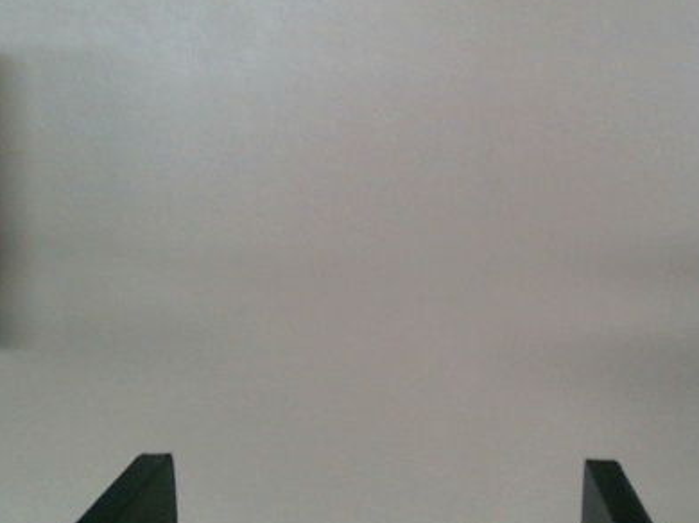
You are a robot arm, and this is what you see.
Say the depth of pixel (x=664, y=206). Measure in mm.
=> 511 mm
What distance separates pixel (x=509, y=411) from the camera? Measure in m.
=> 0.574 m
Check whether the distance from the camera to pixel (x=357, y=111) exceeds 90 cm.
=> no
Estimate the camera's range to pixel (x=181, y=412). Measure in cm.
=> 63.2 cm
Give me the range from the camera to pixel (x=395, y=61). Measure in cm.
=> 52.7 cm
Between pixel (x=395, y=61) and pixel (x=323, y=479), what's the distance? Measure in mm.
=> 360 mm
